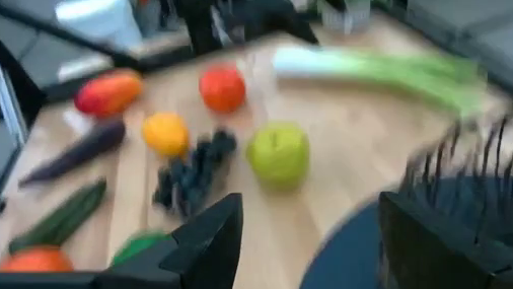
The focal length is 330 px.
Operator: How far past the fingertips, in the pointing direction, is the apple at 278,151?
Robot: 9.3 in
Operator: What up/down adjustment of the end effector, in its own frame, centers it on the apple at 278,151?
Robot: 2.8 in down
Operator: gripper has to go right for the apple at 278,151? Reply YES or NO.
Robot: NO
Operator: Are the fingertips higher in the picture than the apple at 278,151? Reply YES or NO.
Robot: NO
